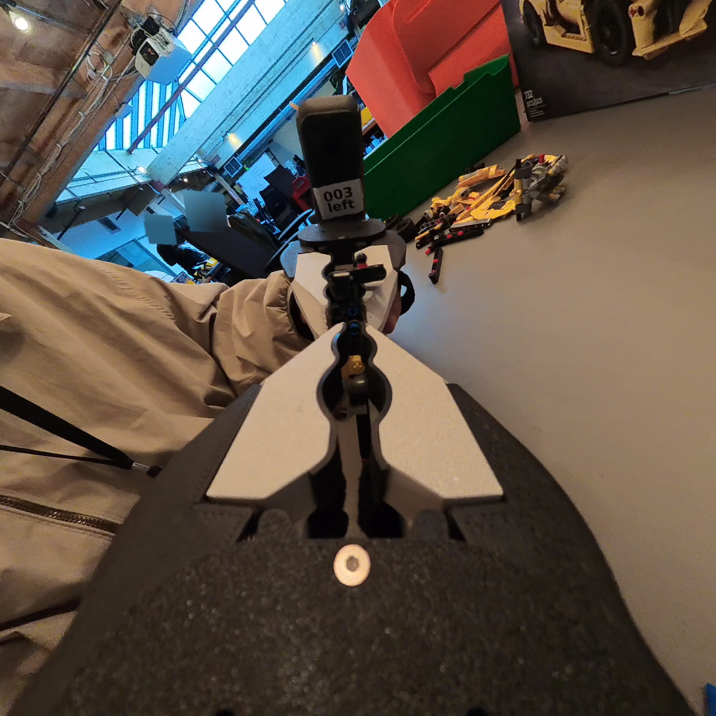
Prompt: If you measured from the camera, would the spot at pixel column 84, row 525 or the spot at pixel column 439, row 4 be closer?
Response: the spot at pixel column 84, row 525

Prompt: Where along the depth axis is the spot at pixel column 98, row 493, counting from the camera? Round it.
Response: 28 cm

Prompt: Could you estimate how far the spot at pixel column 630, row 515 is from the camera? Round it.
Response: 13 cm

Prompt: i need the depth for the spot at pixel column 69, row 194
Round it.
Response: 473 cm

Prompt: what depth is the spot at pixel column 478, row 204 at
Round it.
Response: 40 cm

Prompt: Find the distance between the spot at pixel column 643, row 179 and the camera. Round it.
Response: 25 cm

